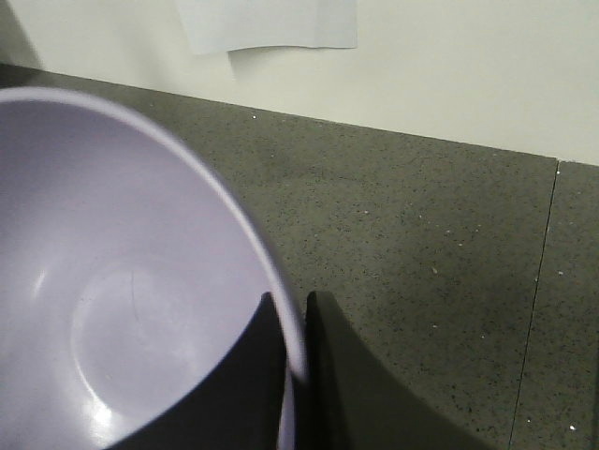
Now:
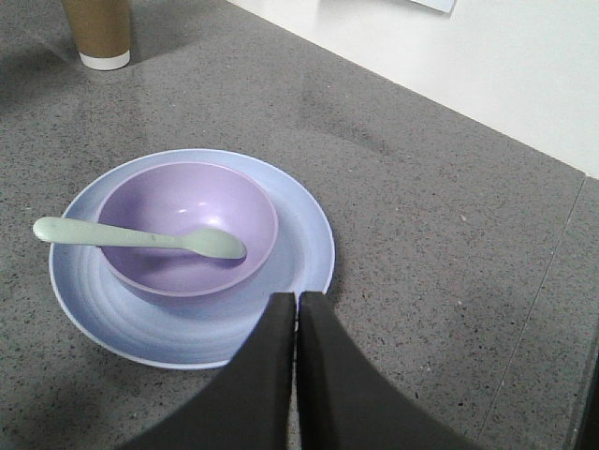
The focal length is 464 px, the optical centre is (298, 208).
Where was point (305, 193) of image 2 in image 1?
hidden
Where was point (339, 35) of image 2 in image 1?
[268, 94]
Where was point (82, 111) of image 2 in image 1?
hidden
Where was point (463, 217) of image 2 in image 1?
[435, 269]
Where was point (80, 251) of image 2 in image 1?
out of view
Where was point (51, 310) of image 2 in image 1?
out of view
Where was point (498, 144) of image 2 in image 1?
[457, 158]
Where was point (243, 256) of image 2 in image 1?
hidden
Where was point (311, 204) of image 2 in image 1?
hidden
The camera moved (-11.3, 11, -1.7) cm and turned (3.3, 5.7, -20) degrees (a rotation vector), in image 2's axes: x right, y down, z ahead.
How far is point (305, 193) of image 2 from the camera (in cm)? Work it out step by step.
In image 1: hidden, so can't triangulate
Depth ≈ 42.5 cm
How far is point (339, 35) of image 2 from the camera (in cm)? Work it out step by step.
In image 1: (268, 94)
Lens distortion: small
With the camera's turn undone = (268, 94) rotated by (-3.3, -5.7, 20) degrees = (259, 109)
Parallax in x = 259 - 339 = -80 px
Pixels from centre = 259 - 298 = -39 px
Depth = (focal length × move right - pixels from centre × move ahead) / parallax = (464 × (-11.3) - (-39) × (-1.7)) / (-80) = (-5243.2 - 66.3) / (-80) = -5309.5 / (-80) = 66.4 cm
